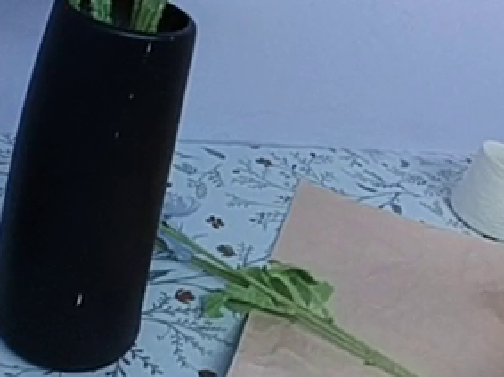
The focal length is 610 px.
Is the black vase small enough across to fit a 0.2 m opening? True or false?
true

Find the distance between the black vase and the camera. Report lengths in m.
0.275 m

